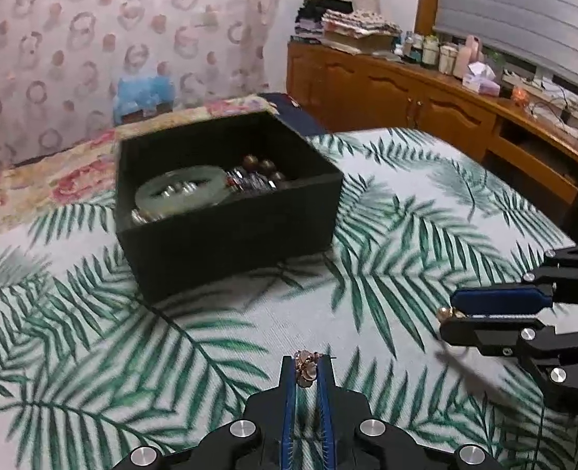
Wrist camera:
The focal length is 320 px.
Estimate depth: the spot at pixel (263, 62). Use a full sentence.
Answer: Looking through the camera, the spot at pixel (263, 62) is about 1955 millimeters away.
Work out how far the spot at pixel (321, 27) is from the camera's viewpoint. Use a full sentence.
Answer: The picture puts the spot at pixel (321, 27) at a depth of 1710 millimeters.
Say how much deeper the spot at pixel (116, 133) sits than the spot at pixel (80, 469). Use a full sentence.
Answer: How much farther the spot at pixel (116, 133) is than the spot at pixel (80, 469) from the camera: 1050 millimeters.
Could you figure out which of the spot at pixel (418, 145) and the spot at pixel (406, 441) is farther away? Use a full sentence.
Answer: Of the two, the spot at pixel (418, 145) and the spot at pixel (406, 441), the farther is the spot at pixel (418, 145).
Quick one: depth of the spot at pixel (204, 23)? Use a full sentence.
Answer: The camera is separated from the spot at pixel (204, 23) by 1617 millimeters.
